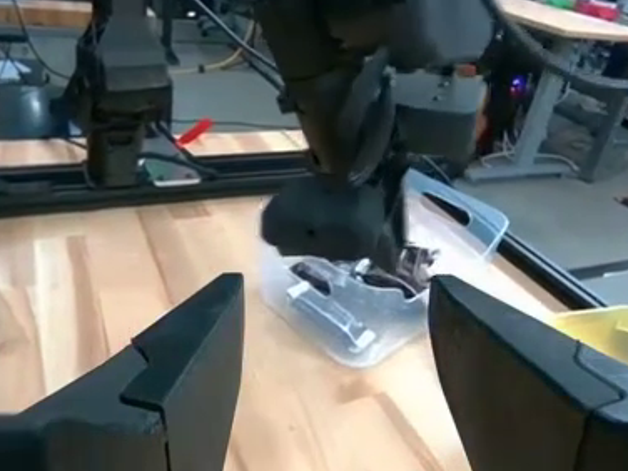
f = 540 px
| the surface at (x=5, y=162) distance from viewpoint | 0.597 m |
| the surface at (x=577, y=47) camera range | 2.786 m |
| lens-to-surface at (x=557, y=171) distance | 3.188 m |
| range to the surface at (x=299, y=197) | 0.310 m |
